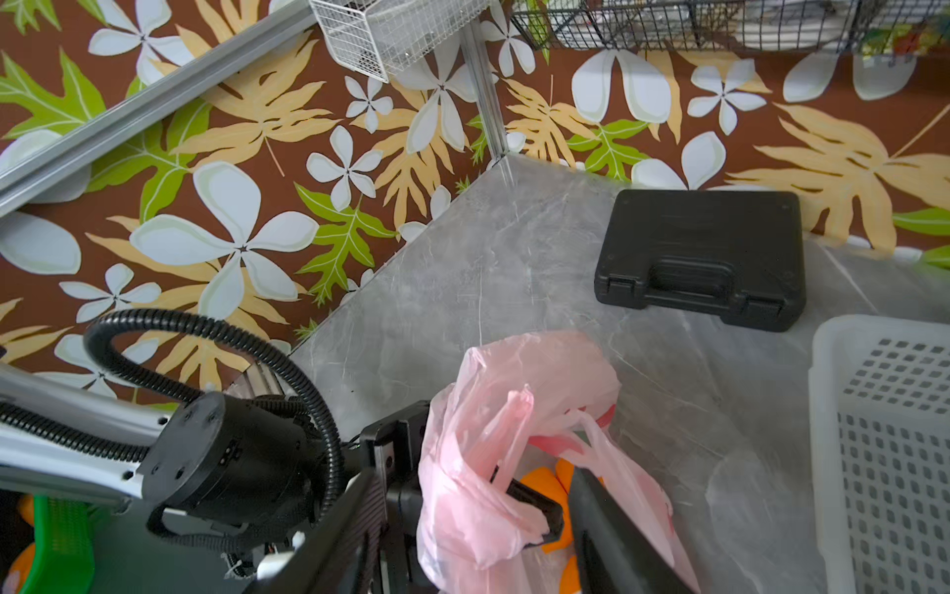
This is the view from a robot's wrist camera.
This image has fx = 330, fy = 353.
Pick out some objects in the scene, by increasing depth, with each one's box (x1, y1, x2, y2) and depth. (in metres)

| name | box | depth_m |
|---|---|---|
| black plastic case | [595, 190, 806, 332] | 0.423 |
| white wire basket | [310, 0, 488, 82] | 0.449 |

